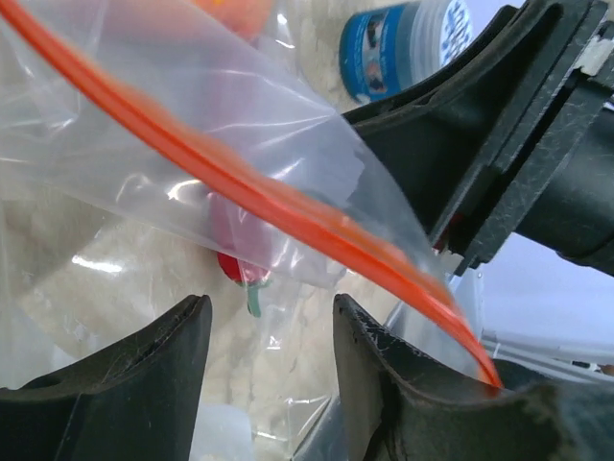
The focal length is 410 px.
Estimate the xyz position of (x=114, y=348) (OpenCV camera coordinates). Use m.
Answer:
(-0.043, 0.026, 0.091)

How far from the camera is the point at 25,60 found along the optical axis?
0.141 m

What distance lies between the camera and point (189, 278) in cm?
21.4

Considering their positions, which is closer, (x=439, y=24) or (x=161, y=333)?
(x=161, y=333)

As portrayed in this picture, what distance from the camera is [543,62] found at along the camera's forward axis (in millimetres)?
117

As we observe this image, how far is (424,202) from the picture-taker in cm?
15.2

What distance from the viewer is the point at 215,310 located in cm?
23.1

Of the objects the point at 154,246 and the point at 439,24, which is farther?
the point at 439,24

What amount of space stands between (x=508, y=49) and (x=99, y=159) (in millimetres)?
152

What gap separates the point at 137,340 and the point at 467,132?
11.4cm

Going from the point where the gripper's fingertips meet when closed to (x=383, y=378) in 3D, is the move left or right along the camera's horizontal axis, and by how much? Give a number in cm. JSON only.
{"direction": "right", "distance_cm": 2.7}

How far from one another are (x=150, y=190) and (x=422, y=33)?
18.4 centimetres

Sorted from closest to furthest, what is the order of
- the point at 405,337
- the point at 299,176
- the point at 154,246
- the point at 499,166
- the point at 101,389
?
the point at 101,389
the point at 499,166
the point at 299,176
the point at 154,246
the point at 405,337

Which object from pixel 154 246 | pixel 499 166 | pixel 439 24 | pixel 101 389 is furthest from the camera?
pixel 439 24

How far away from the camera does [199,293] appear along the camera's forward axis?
22.0 cm

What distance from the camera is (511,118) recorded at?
0.408ft

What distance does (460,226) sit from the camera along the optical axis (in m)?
0.158

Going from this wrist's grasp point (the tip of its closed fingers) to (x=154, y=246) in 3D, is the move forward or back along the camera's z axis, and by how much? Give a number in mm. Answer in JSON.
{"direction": "forward", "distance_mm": 46}

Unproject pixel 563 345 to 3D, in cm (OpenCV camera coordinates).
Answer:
(38.4, 17.2, 62.6)

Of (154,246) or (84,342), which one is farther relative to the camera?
(154,246)

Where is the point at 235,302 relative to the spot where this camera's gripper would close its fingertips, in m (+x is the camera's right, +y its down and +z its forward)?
(-0.030, 0.017, 0.096)

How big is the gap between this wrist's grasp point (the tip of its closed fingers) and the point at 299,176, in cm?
4.9

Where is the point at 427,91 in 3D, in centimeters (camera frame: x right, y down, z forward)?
(4.3, -5.0, 15.0)

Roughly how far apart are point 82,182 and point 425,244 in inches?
5.36

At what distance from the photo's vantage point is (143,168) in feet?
0.594

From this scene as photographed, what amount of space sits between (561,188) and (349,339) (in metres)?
0.097

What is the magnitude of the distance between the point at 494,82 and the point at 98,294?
17.2 centimetres
